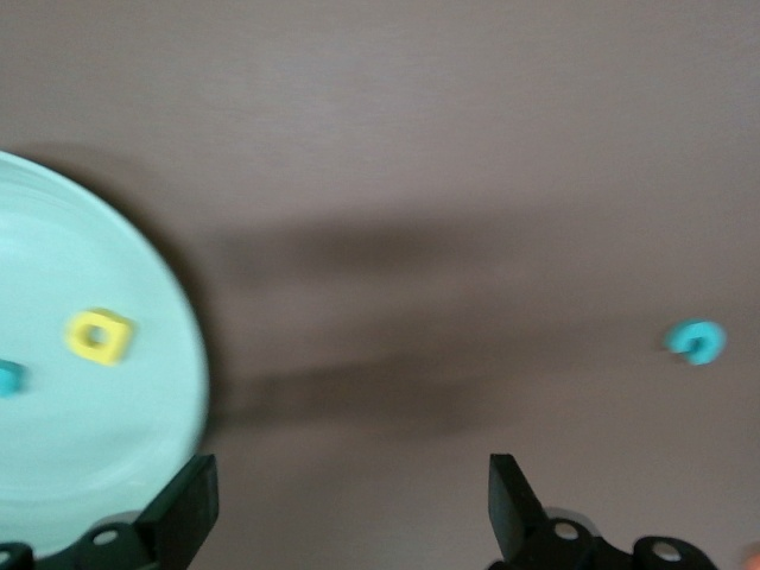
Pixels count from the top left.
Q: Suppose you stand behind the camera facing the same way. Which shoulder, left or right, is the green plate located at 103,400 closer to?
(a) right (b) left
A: (b)
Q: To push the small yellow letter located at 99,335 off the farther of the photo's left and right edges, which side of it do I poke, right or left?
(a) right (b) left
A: (b)
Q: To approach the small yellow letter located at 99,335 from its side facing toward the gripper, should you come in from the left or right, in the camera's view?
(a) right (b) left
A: (a)
